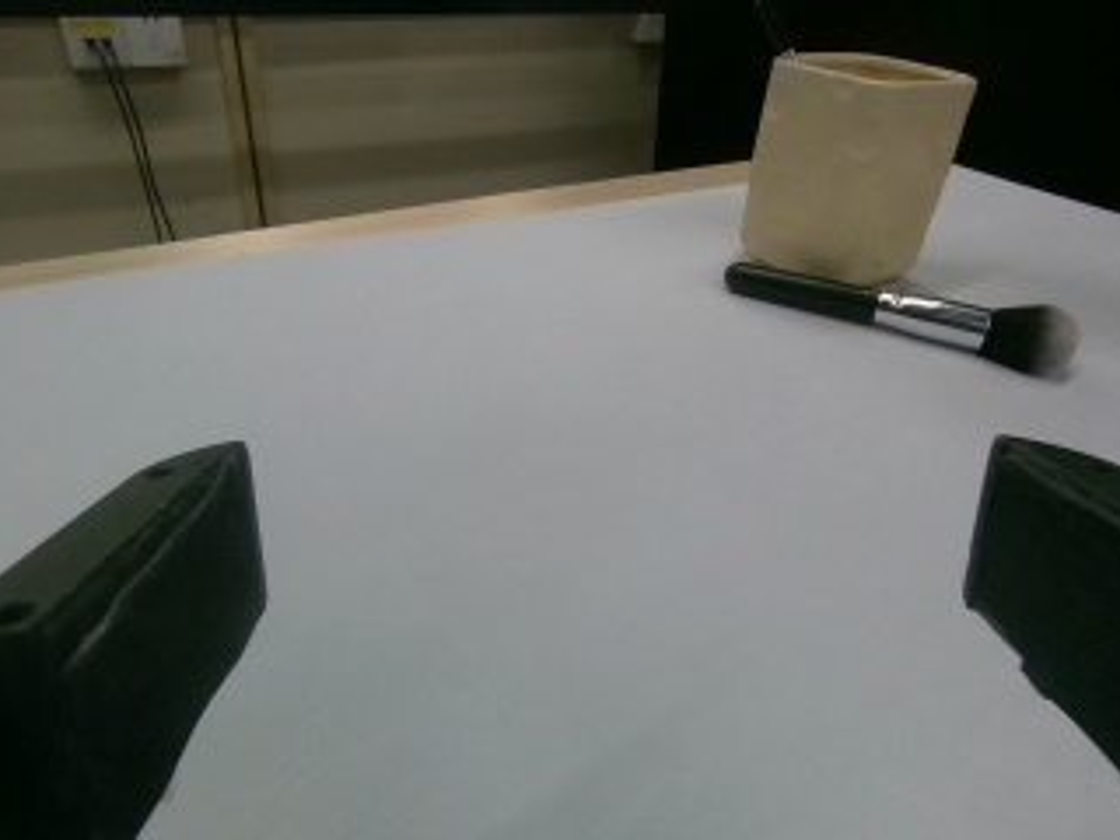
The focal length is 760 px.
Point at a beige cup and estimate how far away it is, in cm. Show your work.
Location: (866, 113)
Edges: (758, 145), (939, 185)
Size in pixels = sqrt((939 - 758)^2 + (185 - 145)^2) = 185 px
Physical size ≈ 9.5 cm
Depth = focal length * physical size / size in pixels = 760 * 9.5 / 185 = 39.0 cm
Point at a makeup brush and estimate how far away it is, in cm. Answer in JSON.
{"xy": [1027, 337], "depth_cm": 34.7}
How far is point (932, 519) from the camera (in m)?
0.26
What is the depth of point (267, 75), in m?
1.38
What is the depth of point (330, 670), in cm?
19.7
